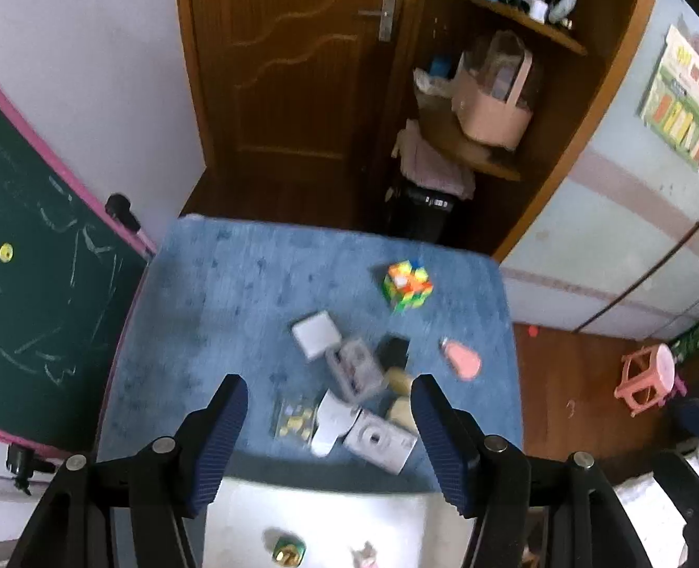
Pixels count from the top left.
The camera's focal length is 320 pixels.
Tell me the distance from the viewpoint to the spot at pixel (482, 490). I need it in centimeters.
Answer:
6.1 cm
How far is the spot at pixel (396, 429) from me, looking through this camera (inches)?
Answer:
15.8 in
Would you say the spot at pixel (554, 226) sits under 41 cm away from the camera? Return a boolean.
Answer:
false
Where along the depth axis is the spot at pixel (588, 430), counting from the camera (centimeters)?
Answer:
109.0 cm
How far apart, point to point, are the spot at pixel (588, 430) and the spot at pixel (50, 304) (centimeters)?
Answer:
192.8 cm
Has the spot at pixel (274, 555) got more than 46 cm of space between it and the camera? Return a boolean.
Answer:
false
